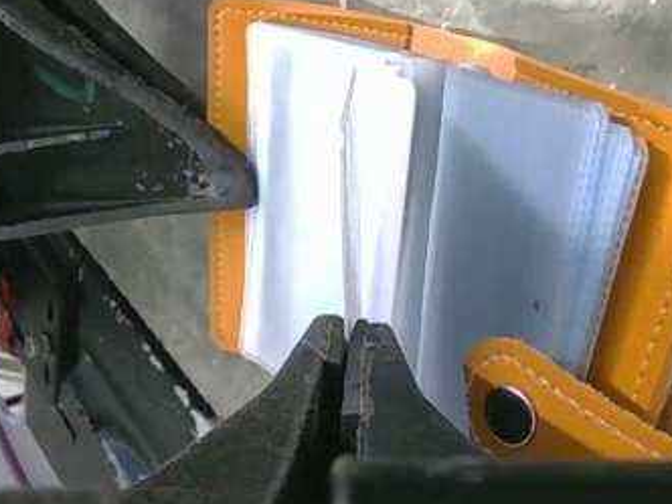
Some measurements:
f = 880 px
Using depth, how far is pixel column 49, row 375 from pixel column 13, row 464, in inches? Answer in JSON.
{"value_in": 4.3}

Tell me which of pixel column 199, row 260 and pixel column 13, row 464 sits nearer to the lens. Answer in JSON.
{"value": "pixel column 199, row 260"}

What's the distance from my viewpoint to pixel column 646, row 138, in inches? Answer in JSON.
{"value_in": 5.3}

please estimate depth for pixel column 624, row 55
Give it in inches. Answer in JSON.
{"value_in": 6.3}

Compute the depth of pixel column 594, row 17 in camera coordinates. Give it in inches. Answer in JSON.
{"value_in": 6.4}

